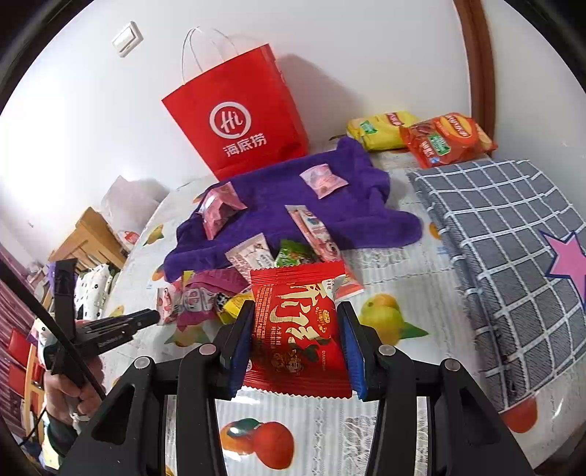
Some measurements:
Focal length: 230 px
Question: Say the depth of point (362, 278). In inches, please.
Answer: 9.7 inches.

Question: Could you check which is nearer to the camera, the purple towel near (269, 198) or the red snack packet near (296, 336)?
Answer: The red snack packet, by the look of it.

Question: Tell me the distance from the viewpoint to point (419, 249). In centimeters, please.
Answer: Maybe 24.2 centimeters.

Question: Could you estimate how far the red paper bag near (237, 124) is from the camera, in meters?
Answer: Roughly 0.384 meters from the viewpoint.

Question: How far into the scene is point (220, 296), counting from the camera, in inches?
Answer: It's 9.7 inches away.

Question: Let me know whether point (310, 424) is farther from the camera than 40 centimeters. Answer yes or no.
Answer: no

